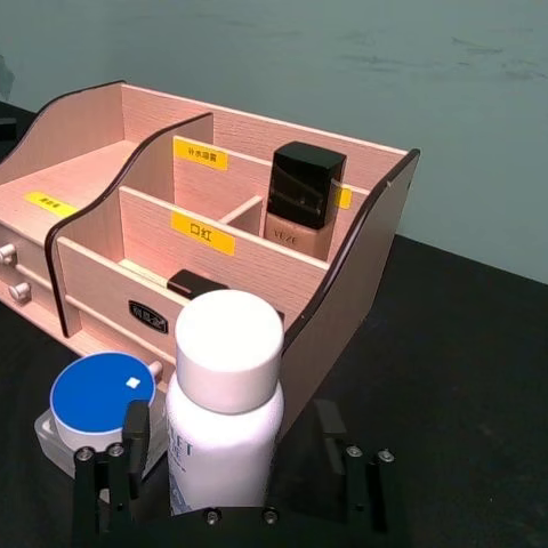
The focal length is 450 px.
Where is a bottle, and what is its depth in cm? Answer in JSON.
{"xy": [225, 400], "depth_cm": 13.9}
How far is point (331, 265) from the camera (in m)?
0.233
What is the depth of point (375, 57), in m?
0.426
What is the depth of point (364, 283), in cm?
30.8
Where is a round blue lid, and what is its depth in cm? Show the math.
Location: (93, 393)
Opposite edges: (63, 422), (139, 360)
Size in pixels = √((139 - 63)² + (422 - 360)²) = 98 px
True size ≈ 5.1 cm
Distance = focal length · true size / size in pixels = 450 · 5.1 / 98 = 23.4 cm
